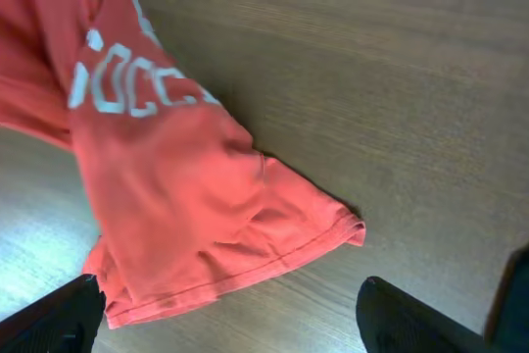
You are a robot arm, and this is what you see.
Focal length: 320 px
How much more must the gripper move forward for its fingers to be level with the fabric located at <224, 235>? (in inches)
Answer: about 8.8 in
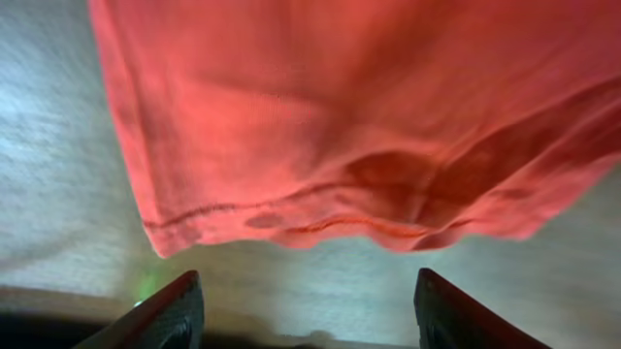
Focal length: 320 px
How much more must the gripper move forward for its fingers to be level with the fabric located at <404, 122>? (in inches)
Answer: about 1.7 in
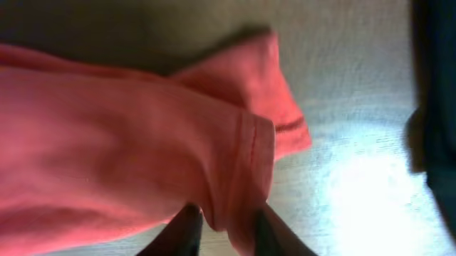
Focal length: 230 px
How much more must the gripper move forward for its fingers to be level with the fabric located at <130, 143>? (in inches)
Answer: about 1.8 in
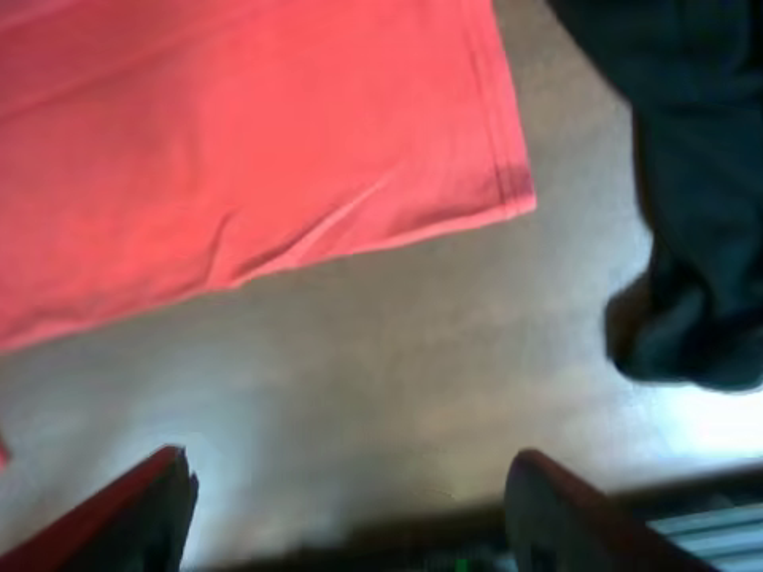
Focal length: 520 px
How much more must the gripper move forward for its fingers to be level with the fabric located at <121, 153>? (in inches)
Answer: about 8.8 in
